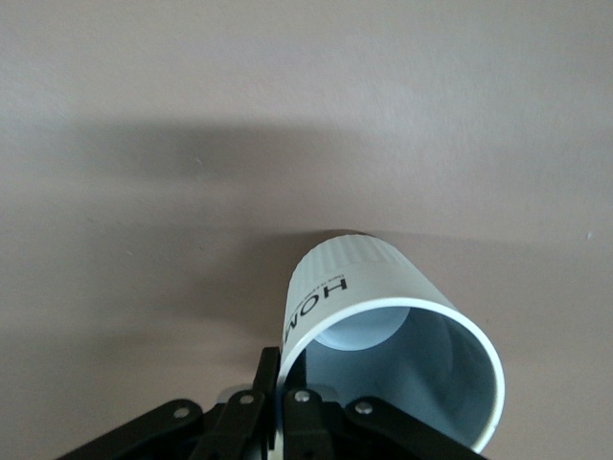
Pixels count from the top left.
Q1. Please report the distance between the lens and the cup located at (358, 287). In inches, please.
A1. 5.5 inches.

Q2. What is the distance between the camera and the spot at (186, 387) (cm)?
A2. 24.8 centimeters.

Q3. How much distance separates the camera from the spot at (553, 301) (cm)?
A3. 22.8 centimeters.

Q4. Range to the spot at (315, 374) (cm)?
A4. 20.5 centimeters.

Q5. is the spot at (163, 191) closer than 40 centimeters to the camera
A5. Yes.

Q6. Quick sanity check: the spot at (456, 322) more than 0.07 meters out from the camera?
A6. Yes.

